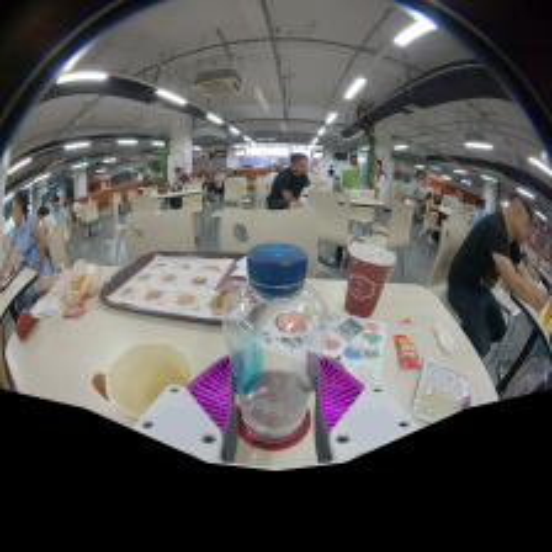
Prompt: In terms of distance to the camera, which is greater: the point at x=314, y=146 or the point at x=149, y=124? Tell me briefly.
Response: The more distant is the point at x=314, y=146.

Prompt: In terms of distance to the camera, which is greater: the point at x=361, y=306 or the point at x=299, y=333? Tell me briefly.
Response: The more distant is the point at x=361, y=306.

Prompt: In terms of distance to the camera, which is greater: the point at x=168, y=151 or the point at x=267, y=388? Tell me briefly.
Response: The more distant is the point at x=168, y=151.

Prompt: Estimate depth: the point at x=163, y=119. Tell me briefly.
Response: I'd say 4.34 metres.

